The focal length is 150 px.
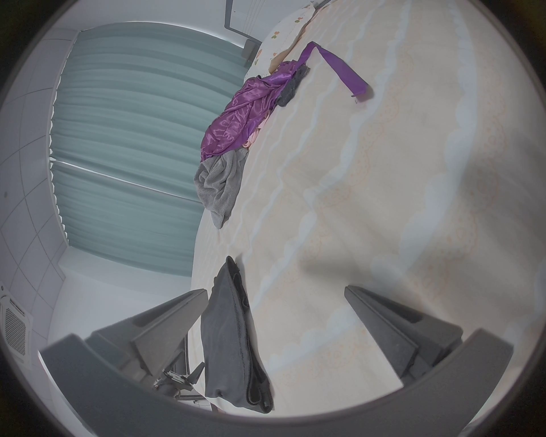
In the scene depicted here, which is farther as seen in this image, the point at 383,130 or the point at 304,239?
the point at 304,239

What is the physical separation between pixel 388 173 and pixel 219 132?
1.447 ft

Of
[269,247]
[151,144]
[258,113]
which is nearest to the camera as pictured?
[269,247]

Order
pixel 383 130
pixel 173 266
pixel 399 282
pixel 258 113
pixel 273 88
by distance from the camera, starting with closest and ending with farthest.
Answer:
1. pixel 399 282
2. pixel 383 130
3. pixel 273 88
4. pixel 258 113
5. pixel 173 266

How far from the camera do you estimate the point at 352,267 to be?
84 millimetres

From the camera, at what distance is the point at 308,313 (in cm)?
10.1

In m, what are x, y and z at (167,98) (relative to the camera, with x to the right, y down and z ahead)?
(-0.973, -1.118, 0.939)

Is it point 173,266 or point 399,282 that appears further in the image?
point 173,266

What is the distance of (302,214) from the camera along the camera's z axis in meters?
0.139

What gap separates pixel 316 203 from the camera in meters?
0.125

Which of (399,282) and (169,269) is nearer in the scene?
(399,282)

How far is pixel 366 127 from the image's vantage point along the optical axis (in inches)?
3.65

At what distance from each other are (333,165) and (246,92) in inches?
13.79

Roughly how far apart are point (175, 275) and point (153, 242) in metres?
0.847

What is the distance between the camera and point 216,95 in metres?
1.088

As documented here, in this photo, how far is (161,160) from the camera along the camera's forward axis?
126.0 cm

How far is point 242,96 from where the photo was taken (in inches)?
12.25

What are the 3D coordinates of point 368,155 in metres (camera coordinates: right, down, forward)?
(0.069, -0.045, 0.090)

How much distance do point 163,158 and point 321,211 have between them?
176.1 centimetres

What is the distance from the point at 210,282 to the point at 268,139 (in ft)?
1.430

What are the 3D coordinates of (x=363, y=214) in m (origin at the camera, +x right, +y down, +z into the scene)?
(0.059, -0.003, 0.086)

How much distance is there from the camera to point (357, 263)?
0.082 meters

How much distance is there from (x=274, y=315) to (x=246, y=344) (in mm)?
71
